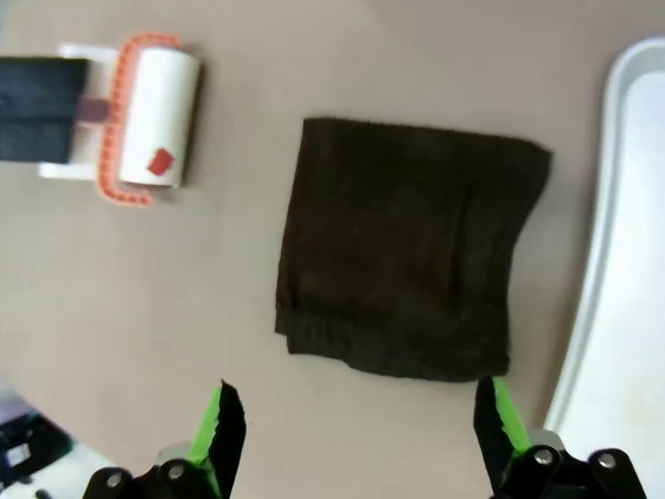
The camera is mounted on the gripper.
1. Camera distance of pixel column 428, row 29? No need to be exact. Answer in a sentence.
The depth is 26 centimetres.
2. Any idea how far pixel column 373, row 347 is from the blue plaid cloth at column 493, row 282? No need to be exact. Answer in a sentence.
I don't see a blue plaid cloth.
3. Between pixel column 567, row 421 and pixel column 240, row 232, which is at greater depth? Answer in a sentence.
Pixel column 240, row 232 is more distant.
